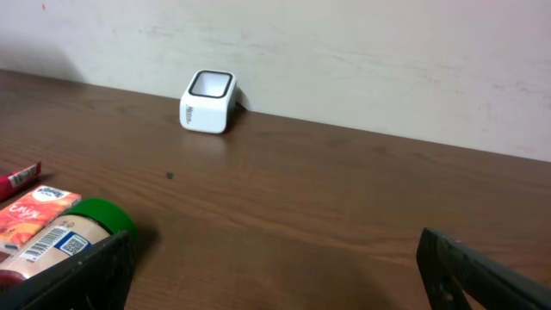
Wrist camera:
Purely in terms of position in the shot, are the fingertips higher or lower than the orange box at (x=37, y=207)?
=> lower
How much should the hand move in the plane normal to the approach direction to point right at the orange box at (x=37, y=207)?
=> left 245 millimetres, down 99 millimetres
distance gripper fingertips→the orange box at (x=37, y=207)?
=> 311 millimetres
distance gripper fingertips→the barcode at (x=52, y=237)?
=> 206 millimetres
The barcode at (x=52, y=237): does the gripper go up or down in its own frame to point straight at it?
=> down
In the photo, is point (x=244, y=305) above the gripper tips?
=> no
